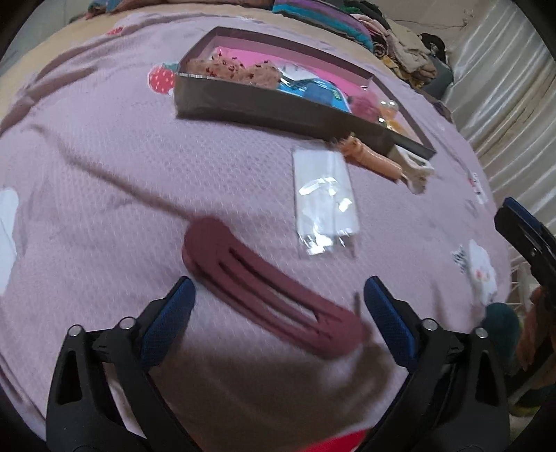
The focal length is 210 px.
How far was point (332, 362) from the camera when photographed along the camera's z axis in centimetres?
9.7

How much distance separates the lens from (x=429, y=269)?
0.520 feet

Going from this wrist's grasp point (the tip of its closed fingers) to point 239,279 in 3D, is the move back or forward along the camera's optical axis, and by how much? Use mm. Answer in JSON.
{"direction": "back", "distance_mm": 32}

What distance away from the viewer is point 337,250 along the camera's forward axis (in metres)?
0.13

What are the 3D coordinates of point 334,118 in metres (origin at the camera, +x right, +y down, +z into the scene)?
(0.048, -0.088, 0.162)

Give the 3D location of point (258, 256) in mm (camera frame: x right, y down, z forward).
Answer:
(-10, 18, 108)

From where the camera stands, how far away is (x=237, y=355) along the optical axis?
8.6 centimetres

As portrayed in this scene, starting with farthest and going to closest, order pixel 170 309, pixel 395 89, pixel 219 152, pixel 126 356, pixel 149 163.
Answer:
pixel 395 89, pixel 219 152, pixel 149 163, pixel 170 309, pixel 126 356

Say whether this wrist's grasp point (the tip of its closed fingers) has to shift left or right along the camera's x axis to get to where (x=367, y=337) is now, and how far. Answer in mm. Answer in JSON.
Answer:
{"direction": "right", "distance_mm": 55}

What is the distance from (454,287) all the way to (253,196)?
0.23 m

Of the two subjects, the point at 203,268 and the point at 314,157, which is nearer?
the point at 203,268

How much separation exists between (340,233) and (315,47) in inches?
19.74

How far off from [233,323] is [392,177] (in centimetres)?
19.0

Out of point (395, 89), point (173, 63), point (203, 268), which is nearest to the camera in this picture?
point (203, 268)

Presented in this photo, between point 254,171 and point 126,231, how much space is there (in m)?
0.09

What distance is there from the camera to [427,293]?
0.474ft

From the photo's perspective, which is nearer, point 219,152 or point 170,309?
point 170,309

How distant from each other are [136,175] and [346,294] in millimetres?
149

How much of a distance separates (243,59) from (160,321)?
0.31 m

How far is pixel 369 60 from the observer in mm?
602

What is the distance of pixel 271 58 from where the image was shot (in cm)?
26.6

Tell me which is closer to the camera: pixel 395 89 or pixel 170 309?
pixel 170 309

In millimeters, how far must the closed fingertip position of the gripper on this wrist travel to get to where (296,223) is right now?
36

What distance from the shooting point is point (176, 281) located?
94 millimetres

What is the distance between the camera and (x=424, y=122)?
35.6 centimetres

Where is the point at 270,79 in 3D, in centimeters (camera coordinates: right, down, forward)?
(-0.7, -13.6, 17.1)

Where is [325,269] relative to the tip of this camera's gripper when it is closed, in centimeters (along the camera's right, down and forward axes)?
(2.8, -0.6, -0.8)
